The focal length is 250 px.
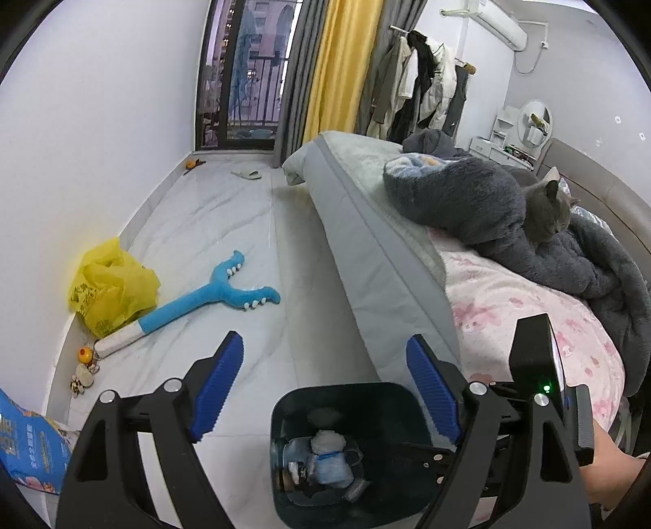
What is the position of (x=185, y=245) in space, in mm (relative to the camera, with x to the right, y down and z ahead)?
(-585, -102, 947)

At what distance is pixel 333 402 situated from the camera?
0.370m

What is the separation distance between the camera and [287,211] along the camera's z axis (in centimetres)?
129.0

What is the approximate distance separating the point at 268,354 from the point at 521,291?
618mm

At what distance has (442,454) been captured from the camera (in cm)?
13.6

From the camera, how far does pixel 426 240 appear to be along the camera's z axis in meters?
0.399

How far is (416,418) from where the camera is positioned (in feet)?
1.045

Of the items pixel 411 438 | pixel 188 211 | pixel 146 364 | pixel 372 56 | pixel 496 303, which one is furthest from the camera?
pixel 372 56

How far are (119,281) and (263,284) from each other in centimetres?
49.3

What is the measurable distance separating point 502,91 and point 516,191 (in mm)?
2762

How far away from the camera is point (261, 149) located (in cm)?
196.3

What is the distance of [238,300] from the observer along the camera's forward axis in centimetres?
74.7

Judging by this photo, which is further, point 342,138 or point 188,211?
point 188,211

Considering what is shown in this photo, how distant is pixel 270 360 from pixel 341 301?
0.326m

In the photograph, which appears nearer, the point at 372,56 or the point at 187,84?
the point at 187,84

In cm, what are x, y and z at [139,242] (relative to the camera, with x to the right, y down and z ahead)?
(-83.4, -12.4, 91.0)

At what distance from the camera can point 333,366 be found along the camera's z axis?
2.174 feet
